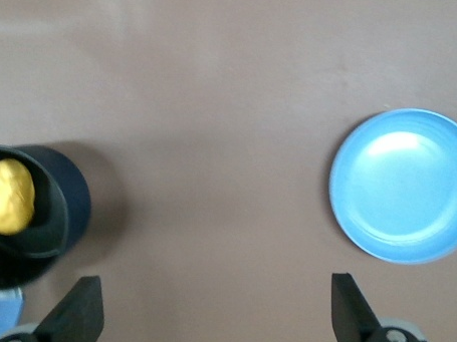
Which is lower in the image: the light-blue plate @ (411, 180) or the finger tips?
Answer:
The finger tips.
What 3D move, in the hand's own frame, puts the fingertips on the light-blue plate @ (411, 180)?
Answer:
234 mm right, 33 mm down, 337 mm forward.
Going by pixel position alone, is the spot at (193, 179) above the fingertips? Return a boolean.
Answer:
True.
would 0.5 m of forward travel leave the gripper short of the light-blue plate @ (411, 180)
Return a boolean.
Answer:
False
